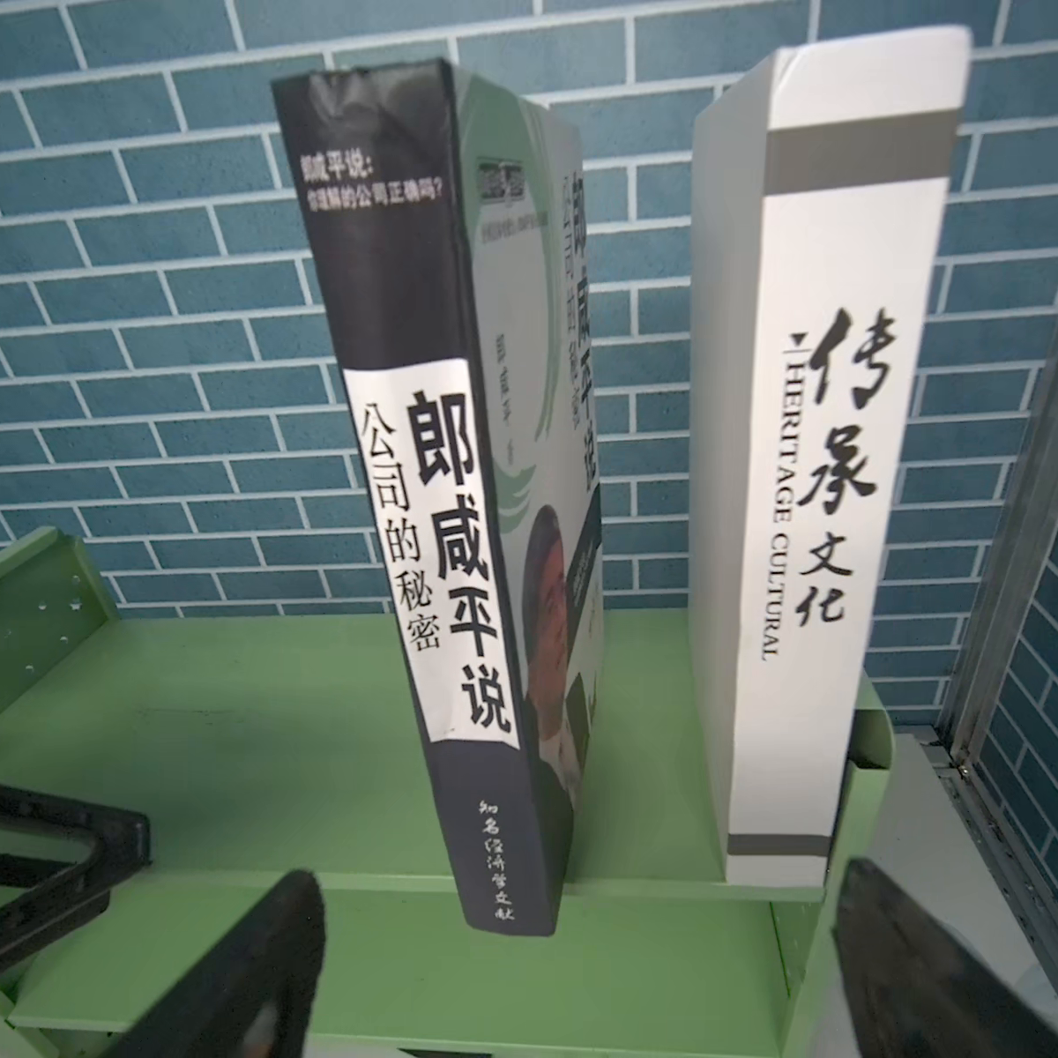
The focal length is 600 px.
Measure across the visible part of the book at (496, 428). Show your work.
Actual span ≈ 26.8 cm
Edges: (413, 64), (580, 792)
Span in the image = √((580 - 413)² + (792 - 64)²) = 747 px
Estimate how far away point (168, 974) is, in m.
0.396
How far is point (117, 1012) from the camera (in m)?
0.379
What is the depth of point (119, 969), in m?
0.401
